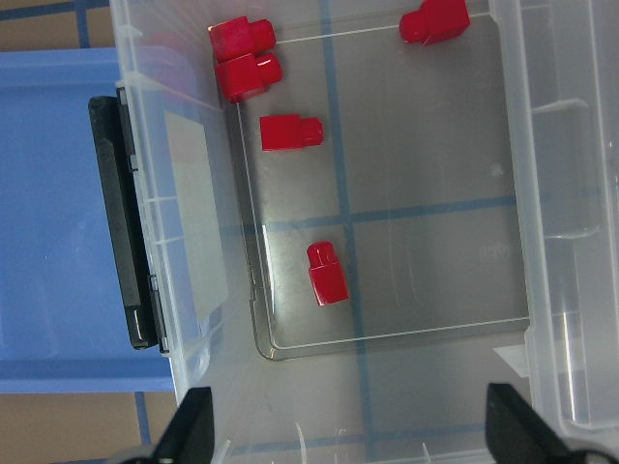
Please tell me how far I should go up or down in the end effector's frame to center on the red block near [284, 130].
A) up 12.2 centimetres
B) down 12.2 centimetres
A)
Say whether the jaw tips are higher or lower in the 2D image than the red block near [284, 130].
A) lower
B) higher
A)
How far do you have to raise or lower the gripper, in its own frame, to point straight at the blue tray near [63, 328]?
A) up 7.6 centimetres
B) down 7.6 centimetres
B)
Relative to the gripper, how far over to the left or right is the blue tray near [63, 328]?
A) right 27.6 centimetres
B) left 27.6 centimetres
B)
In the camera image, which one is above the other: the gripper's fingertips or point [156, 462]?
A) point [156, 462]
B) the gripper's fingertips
B)
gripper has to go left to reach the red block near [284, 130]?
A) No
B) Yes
B)
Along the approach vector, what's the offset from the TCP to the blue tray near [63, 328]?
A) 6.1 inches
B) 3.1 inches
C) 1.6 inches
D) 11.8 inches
D)
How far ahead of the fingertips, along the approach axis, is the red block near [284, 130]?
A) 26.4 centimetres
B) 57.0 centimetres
A)
